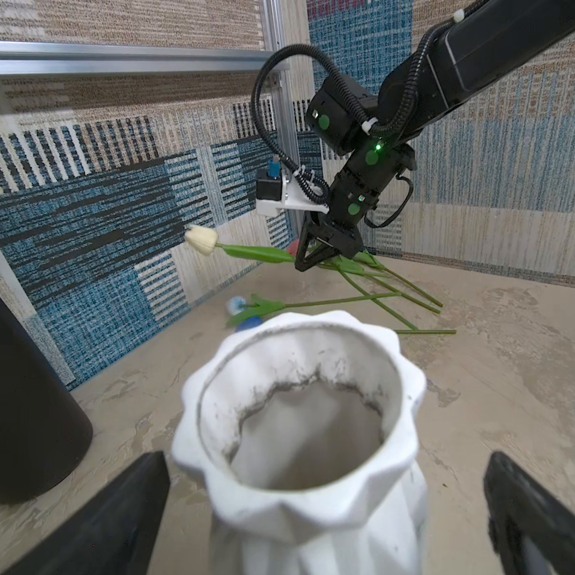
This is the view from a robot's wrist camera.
the black vase at (10, 421) L/R: left
the black vase at (10, 421) depth (centimeters): 31
sideways offset of the white faceted vase at (297, 440) from fingertips (centimeters): 1 left
gripper advance to level with the white faceted vase at (297, 440) (centimeters): 3
